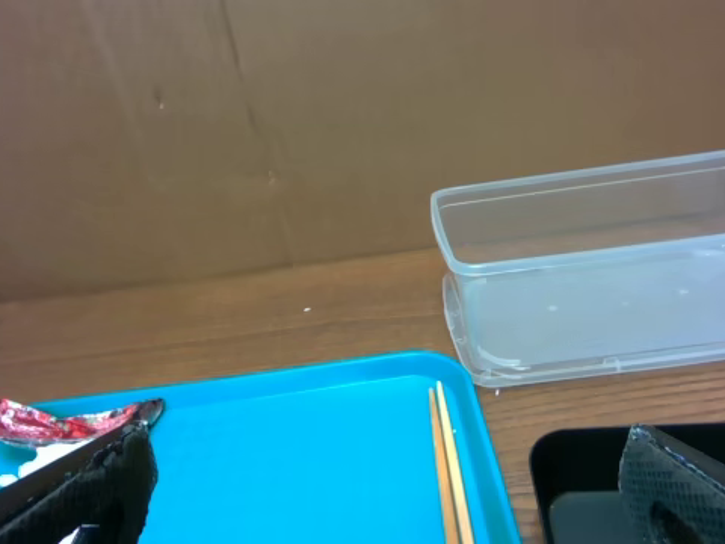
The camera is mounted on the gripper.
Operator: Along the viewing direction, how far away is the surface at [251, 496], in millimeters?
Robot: 320 millimeters.
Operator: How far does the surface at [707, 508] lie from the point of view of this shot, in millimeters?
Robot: 68 millimeters.
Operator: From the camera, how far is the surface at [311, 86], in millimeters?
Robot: 548 millimeters.
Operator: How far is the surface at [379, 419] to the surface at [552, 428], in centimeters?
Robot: 12.1 centimeters.
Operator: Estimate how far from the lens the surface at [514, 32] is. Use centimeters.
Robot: 51.0 centimeters.
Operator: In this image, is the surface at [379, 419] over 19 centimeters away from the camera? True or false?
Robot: True.
